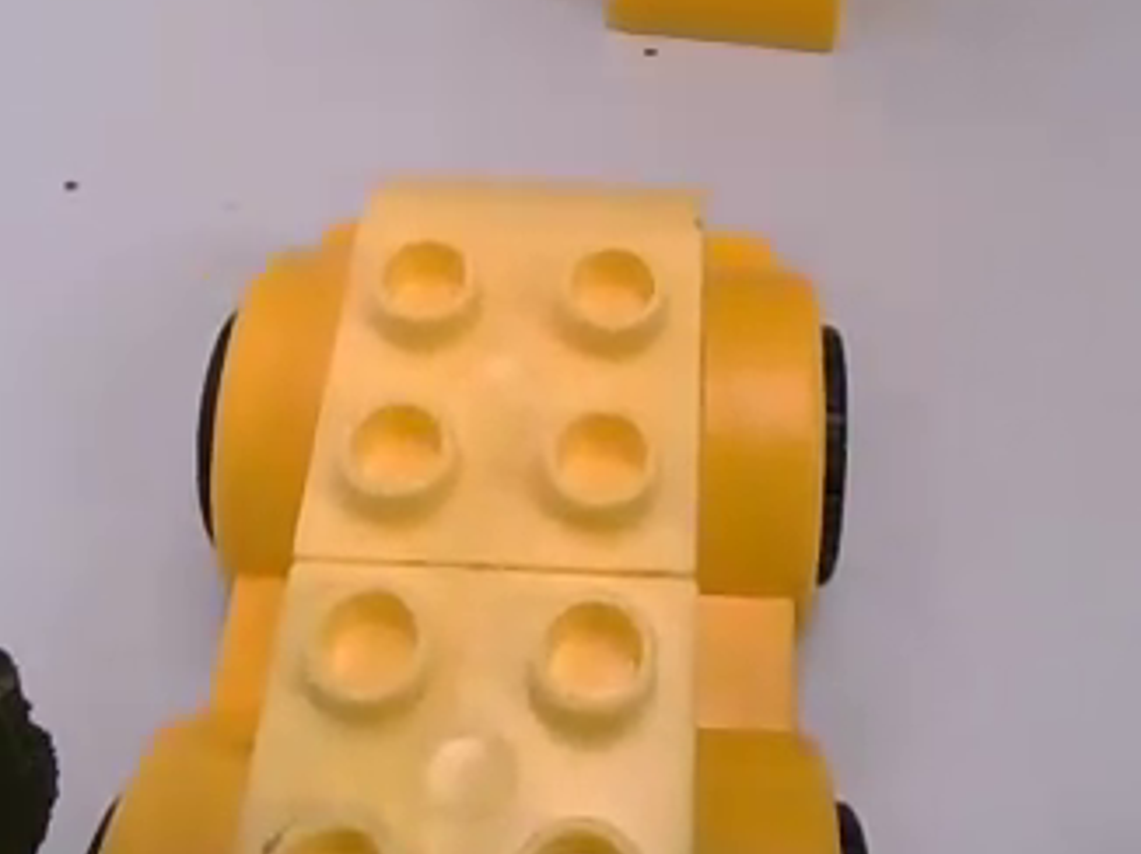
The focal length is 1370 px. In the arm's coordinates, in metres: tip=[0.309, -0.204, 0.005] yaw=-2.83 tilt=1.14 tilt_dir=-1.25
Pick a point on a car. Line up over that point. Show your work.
Car: pixel (488, 544)
Where the gripper would land: (696, 758)
Gap right in the picture ≈ -0.016 m
Gap up in the picture ≈ 0.016 m
Picture right, in the arm's axes = (cos(yaw), sin(yaw)) = (cos(-2.83), sin(-2.83)) = (-0.952, -0.307)
Picture up, in the arm's axes = (-sin(yaw), cos(yaw)) = (0.307, -0.952)
Move = gap right * picture right + gap up * picture up = -0.016 * (-0.952, -0.307) + 0.016 * (0.307, -0.952) = (0.020, -0.010) m
Target = tip + move = (0.309, -0.204) + (0.020, -0.010) = (0.329, -0.214) m
Length of the move = sqrt(0.020^2 + (-0.010)^2) = 0.022 m
Lined up before the move (within 0.02 m)? 0.022 >= 0.02, so no
